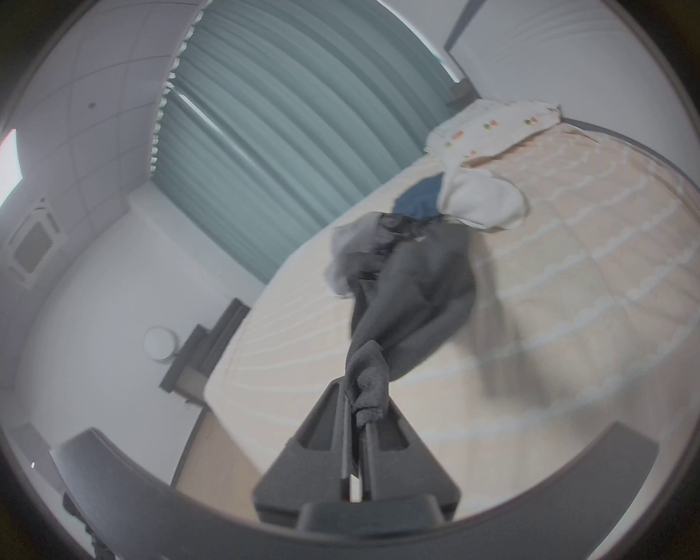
Input: From the camera, how far is the spot at pixel (179, 252)? Use m.
Output: 2.11 m
Input: Which of the spot at pixel (230, 280) and the spot at pixel (276, 373) is the camera farther from?
Output: the spot at pixel (230, 280)
Input: What's the distance from my viewpoint to the spot at pixel (218, 324)? Use m.
Output: 2.28 m
Input: Find the depth of the spot at pixel (285, 225). Use m.
Output: 1.99 m
Input: Where along the depth axis is the spot at pixel (202, 277), counting from the camera? Use m.
Output: 2.39 m
Input: Estimate how far from the lens the spot at pixel (230, 376) is. Use m.
Output: 0.77 m
Input: What distance separates the spot at pixel (230, 280) from the spot at pixel (285, 225)? Use m.
Output: 1.38 m
Input: Now find how far the spot at pixel (202, 277) is from the spot at pixel (179, 252). Use m.
Output: 0.51 m
